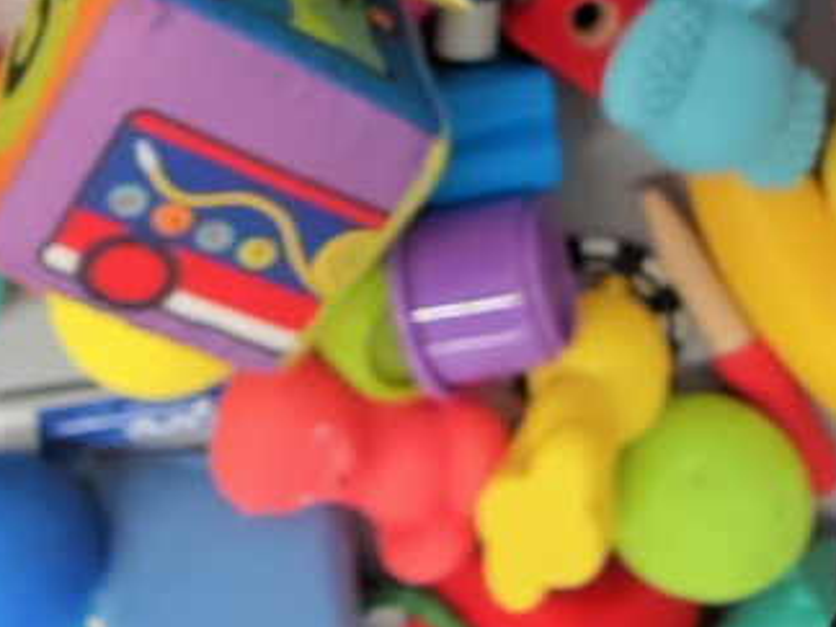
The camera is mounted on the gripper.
Q: If a robot used the green ball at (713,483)'s position as its estimate of where the blue foam block at (230,612) is, which way would that estimate be off in the image, left or right?
A: Right.
Q: Suppose the green ball got nudged directly away from the blue foam block at (230,612). Would it move to the left or right in the image?
A: Right.
